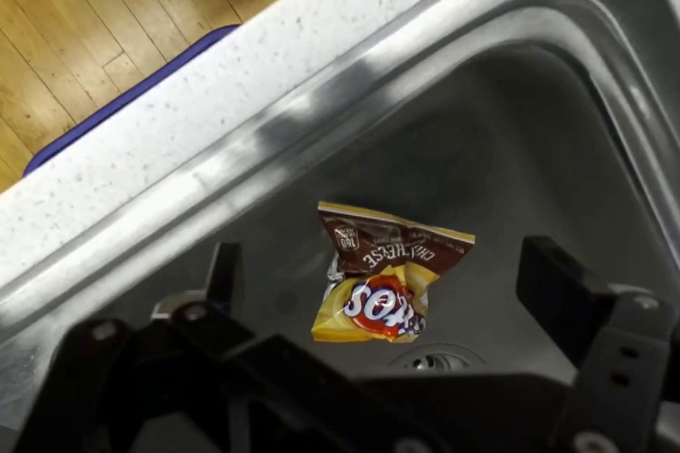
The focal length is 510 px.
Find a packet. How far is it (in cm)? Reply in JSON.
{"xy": [396, 253], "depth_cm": 37.1}
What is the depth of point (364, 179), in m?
0.41
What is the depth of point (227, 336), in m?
0.10
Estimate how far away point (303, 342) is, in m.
0.45
